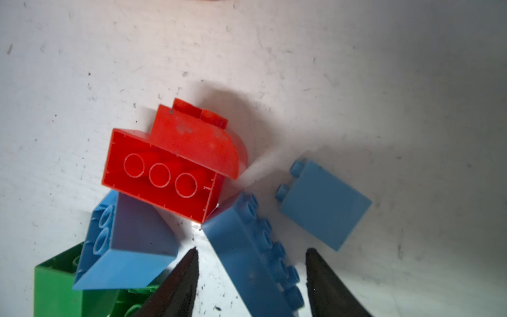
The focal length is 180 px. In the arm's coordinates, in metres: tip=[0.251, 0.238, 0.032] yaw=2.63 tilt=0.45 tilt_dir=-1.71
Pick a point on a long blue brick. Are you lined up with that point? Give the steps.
Long blue brick: at (240, 247)
Where the gripper would land: (250, 257)
Gap right in the image ≈ -0.004 m
Gap up in the image ≈ 0.007 m
Image right, in the arm's axes = (cos(yaw), sin(yaw)) = (cos(2.63), sin(2.63)) = (-0.872, 0.490)
Image up, in the arm's axes = (-sin(yaw), cos(yaw)) = (-0.490, -0.872)
Move = gap right * image right + gap up * image up = -0.004 * (-0.872, 0.490) + 0.007 * (-0.490, -0.872) = (0.000, -0.008) m
Goal = tip + move = (0.251, 0.238) + (0.000, -0.008) = (0.251, 0.230) m
Distance to move = sqrt(0.000^2 + (-0.008)^2) = 0.008 m
Lined up (within 0.02 m)? 0.008 < 0.02, so yes
